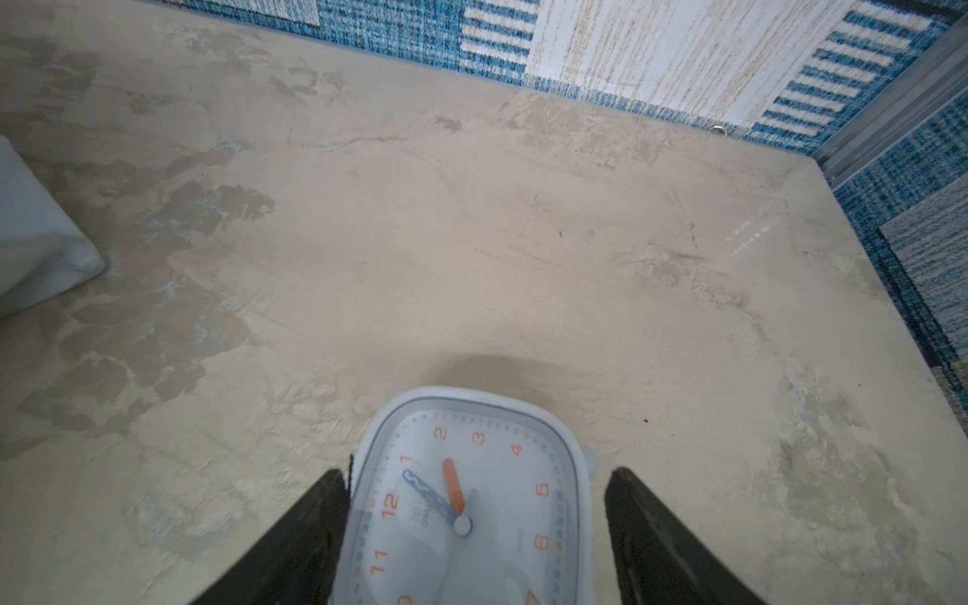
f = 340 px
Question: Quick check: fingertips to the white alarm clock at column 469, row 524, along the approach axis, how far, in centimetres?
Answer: 1.5 centimetres

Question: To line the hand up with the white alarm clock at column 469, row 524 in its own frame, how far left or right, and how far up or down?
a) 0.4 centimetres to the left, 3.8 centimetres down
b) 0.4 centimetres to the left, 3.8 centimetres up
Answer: a) 0.4 centimetres to the left, 3.8 centimetres down

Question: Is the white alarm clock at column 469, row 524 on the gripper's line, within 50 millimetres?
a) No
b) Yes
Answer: b) Yes

